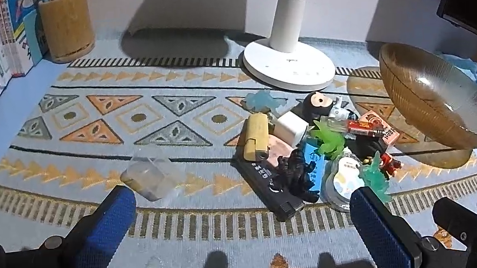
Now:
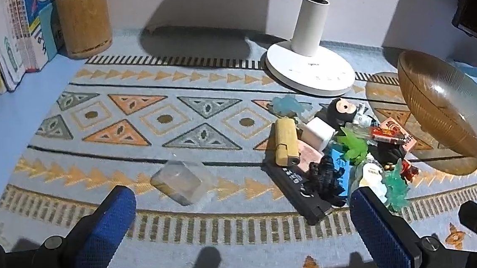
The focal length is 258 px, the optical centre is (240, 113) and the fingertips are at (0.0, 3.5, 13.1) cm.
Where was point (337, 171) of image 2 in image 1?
[308, 165]
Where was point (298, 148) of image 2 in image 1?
[268, 143]
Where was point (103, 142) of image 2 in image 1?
[79, 141]
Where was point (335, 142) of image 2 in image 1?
[309, 136]
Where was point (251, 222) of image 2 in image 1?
[217, 217]
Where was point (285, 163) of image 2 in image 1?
[253, 157]
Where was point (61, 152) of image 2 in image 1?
[40, 151]
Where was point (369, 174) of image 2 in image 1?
[345, 169]
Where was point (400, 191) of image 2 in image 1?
[379, 185]
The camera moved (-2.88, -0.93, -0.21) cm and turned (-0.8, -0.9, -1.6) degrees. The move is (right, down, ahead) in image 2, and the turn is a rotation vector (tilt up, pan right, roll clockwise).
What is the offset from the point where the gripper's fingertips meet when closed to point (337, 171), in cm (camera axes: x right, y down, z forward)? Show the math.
In image 1: (308, 165)
Lens distortion: too large to triangulate
Depth: about 23.9 cm
Right of the camera: about 9.7 cm
Down from the camera: about 5.7 cm
Offset = (right, down, depth) - fingertips = (9.7, 5.7, 23.9) - (0.0, 3.5, 13.1) = (9.7, 2.2, 10.8) cm
Would closing now pinch that exact spot? no
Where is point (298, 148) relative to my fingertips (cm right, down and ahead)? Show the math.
In image 1: (268, 143)
Lens distortion: small
With the camera's turn undone = (268, 143) rotated by (0.8, 0.9, 1.6) degrees = (271, 140)
Shift in x = 271 - 298 = -27 px
Pixels from centre = 271 - 240 = 31 px
Depth = (focal length * move right - pixels from centre * move ahead) / shift = (258 * (-2.88) - 31 * (-0.21)) / (-27) = (-743.04 - (-6.51)) / (-27) = -736.53 / (-27) = 27.3 cm
Right of the camera: about 6.4 cm
Down from the camera: about 3.8 cm
Offset = (right, down, depth) - fingertips = (6.4, 3.8, 27.3) - (0.0, 3.5, 13.1) = (6.4, 0.3, 14.2) cm
Would closing now pinch that exact spot? no
